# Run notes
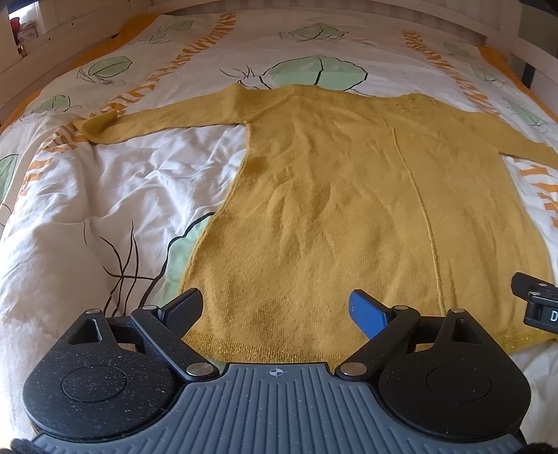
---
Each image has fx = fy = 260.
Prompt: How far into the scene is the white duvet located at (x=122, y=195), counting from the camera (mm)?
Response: That's 270 millimeters.

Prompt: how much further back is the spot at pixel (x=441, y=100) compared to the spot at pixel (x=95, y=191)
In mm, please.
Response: I'd say 129 millimeters.

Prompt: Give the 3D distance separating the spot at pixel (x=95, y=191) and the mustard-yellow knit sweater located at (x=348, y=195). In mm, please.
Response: About 310 millimeters.

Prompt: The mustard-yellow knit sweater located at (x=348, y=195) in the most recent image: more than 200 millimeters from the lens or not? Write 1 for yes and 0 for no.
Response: 1

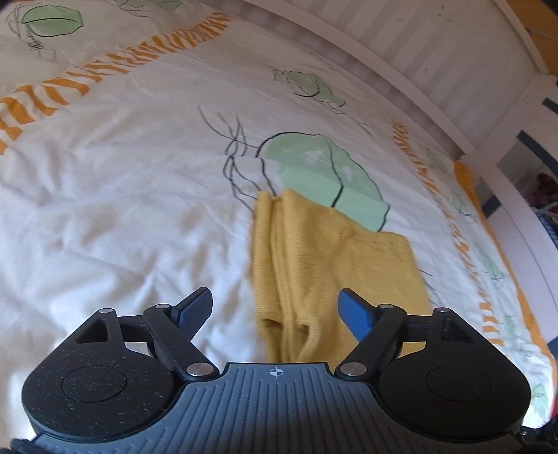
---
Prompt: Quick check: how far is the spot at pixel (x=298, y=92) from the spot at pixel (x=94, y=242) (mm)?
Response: Looks like 627 millimeters.

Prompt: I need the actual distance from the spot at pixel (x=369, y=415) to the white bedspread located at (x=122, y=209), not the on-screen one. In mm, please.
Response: Roughly 205 millimeters.

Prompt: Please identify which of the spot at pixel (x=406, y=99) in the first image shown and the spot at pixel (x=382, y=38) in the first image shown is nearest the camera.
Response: the spot at pixel (x=406, y=99) in the first image shown

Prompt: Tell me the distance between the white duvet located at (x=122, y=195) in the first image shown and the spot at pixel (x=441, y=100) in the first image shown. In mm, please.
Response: Estimated: 590 millimeters.

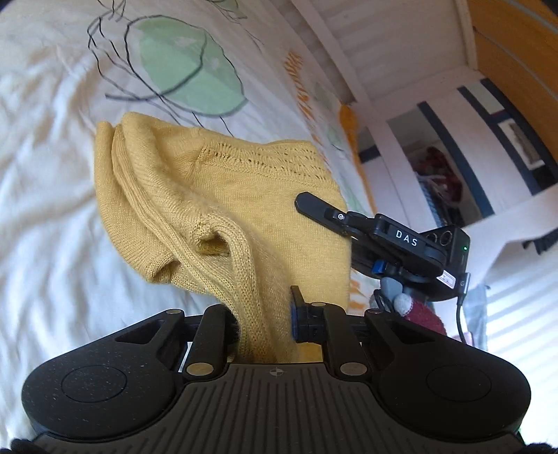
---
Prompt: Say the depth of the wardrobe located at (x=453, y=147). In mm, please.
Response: It's 945 millimeters away.

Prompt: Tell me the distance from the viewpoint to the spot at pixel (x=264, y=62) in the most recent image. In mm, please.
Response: It's about 576 millimeters away.

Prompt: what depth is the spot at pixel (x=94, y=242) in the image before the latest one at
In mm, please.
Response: I'd say 151 millimeters.

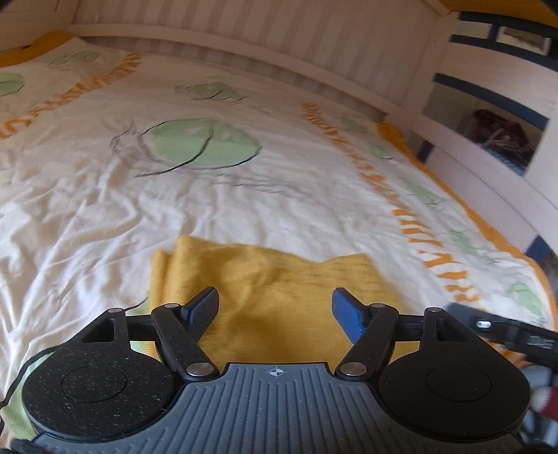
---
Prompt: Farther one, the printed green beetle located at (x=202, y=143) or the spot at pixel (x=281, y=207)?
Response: I'd go with the printed green beetle located at (x=202, y=143).

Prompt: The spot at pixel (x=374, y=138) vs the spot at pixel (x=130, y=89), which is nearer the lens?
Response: Should be the spot at pixel (x=130, y=89).

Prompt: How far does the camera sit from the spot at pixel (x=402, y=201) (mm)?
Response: I'd say 569 millimeters.

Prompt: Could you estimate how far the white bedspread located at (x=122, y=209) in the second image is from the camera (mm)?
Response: The white bedspread located at (x=122, y=209) in the second image sits about 179 millimeters away.

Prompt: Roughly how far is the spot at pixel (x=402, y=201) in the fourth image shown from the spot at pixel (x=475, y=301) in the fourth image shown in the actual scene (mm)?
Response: The distance is about 308 millimeters.

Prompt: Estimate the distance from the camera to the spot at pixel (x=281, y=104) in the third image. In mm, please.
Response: Estimated at 544 millimeters.

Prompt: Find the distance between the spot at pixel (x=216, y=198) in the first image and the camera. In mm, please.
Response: Somewhere near 262 millimeters.

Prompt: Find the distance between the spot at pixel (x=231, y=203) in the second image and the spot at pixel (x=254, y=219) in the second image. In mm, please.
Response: Roughly 28 millimeters in a straight line.

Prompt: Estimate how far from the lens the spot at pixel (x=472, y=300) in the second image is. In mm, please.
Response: About 390 millimeters from the camera.

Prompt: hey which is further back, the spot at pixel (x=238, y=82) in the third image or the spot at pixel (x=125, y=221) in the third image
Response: The spot at pixel (x=238, y=82) in the third image is the farther one.

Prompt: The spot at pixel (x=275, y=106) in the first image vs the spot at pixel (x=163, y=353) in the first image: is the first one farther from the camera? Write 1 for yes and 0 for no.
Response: 1

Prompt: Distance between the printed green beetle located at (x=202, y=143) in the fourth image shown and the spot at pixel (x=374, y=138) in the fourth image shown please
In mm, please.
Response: Around 853 millimeters.

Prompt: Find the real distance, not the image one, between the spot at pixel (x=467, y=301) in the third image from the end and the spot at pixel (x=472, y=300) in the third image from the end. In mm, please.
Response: approx 23 millimeters

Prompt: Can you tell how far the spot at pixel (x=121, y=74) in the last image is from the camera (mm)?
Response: Estimated at 705 millimeters.

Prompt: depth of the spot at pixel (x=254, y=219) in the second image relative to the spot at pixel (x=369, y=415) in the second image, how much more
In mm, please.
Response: Roughly 209 millimeters.

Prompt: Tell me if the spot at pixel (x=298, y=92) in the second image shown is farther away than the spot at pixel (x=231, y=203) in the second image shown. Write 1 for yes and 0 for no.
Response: 1

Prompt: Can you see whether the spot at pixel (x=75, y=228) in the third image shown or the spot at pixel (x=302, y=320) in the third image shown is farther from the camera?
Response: The spot at pixel (x=75, y=228) in the third image shown is the farther one.

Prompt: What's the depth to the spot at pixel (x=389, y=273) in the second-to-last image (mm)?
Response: About 240 millimeters.

